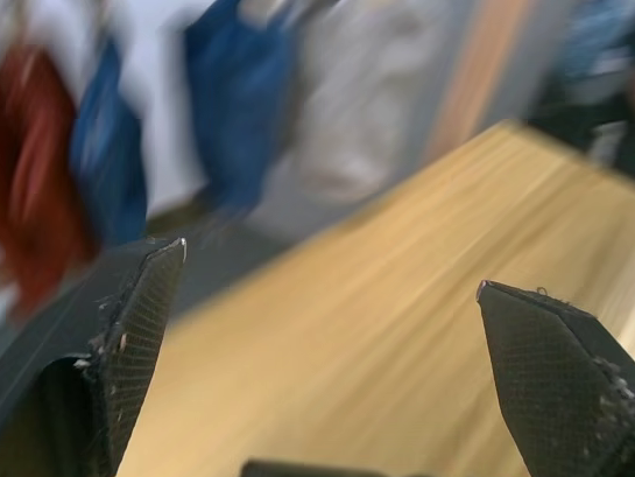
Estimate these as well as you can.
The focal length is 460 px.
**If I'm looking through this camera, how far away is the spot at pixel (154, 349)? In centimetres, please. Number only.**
8.3

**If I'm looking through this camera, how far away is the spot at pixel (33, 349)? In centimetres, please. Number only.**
6.0

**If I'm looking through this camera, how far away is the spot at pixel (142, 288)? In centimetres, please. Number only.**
7.3

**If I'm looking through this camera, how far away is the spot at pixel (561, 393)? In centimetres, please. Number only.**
7.7

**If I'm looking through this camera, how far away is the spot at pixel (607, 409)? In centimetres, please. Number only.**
6.7

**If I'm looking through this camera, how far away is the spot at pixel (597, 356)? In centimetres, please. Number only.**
7.1

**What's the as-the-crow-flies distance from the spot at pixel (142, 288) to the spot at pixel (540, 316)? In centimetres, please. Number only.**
7.1

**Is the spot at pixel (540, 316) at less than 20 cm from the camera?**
Yes.

